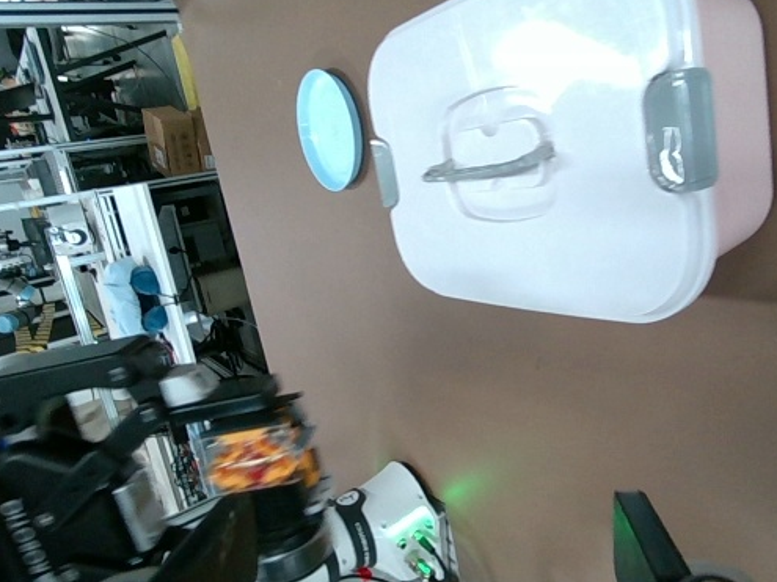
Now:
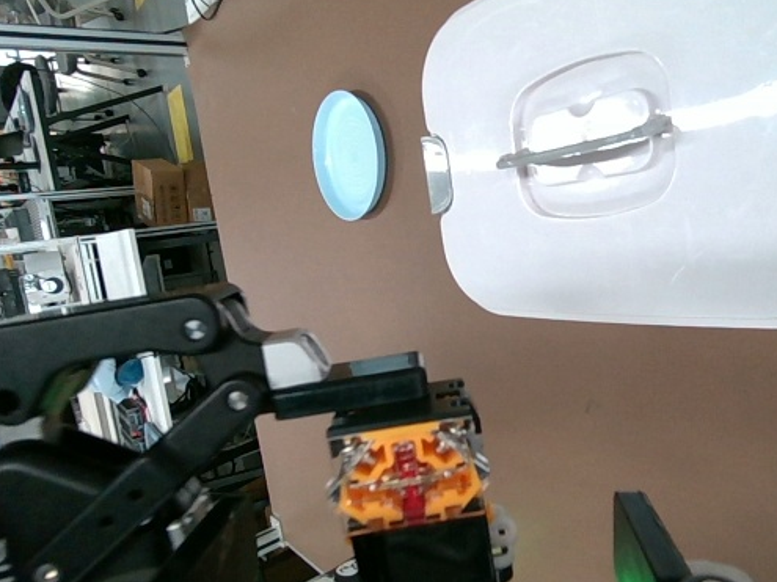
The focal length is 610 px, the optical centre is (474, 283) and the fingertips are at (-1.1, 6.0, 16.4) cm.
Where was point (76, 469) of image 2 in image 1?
[56, 457]
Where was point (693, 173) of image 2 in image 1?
[570, 194]
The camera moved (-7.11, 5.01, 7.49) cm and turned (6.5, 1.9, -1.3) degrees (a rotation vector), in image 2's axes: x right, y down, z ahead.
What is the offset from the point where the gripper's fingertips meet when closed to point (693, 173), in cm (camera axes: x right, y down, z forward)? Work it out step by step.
In image 1: (570, 194)
Lens distortion: small
With the camera's turn undone = (570, 194) rotated by (-6.5, -1.9, 1.3) degrees = (550, 266)
Shift in x = 550 - 693 = -143 px
Pixels from centre = 550 - 474 = 76 px
Depth = (focal length * move right - pixels from centre * move ahead) / shift = (610 * (-7.11) - 76 * 7.49) / (-143) = (-4337.1 - 569.24) / (-143) = -4906.34 / (-143) = 34.3 cm
Right of the camera = (x - centre x) * depth / focal length = (693 - 474) * 34.3 / 610 = 12.3 cm
Down from the camera = (y - centre y) * depth / focal length = (173 - 283) * 34.3 / 610 = -6.2 cm
From the fingertips = (right, down, depth) - fingertips = (12.3, -6.2, 34.3) - (-1.1, 6.0, 16.4) = (13.4, -12.2, 17.9) cm
Between the fingers? no
